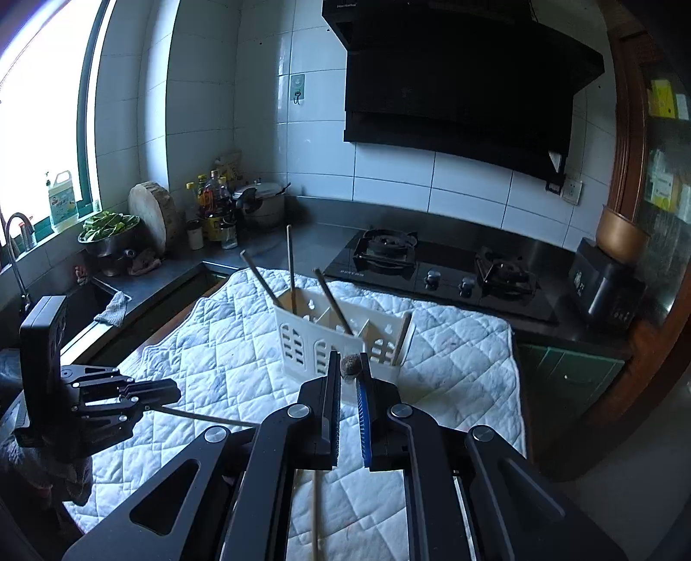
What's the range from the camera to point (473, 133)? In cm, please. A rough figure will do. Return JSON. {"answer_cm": 76}
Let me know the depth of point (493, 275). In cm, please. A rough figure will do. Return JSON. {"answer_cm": 77}
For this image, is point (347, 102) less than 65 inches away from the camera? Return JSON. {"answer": true}
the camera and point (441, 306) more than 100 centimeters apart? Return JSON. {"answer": false}
